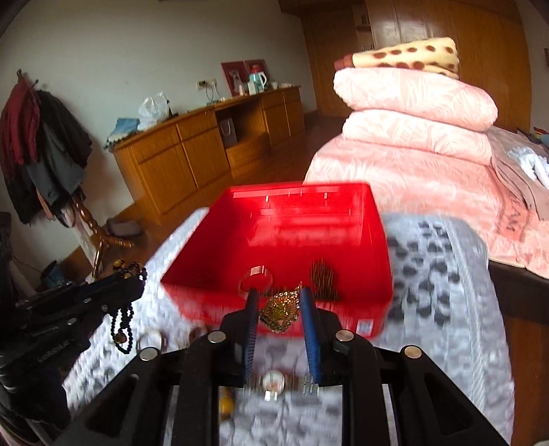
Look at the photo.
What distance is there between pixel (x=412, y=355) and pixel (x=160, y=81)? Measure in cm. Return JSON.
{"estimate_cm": 234.8}
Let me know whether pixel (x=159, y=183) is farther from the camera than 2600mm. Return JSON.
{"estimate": false}
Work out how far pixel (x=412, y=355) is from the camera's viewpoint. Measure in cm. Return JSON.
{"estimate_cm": 5.7}
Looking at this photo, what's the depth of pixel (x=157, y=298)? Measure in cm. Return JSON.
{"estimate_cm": 30.9}
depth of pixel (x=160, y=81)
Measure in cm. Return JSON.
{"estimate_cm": 161.5}
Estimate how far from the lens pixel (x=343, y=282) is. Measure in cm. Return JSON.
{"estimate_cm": 27.2}
